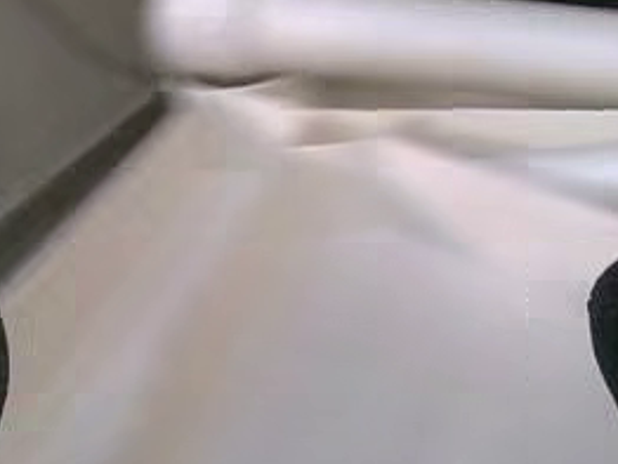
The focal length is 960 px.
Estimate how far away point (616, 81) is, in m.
0.279
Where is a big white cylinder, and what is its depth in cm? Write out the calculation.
Pixel: (229, 17)
Edge pixels: (560, 104), (568, 7)
Size in pixels = sqrt((568 - 560)^2 + (104 - 7)^2) = 97 px
Physical size: about 3.1 cm
Depth = focal length * physical size / size in pixels = 960 * 3.1 / 97 = 30.7 cm
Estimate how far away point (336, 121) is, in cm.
30.1
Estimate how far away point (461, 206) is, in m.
0.251
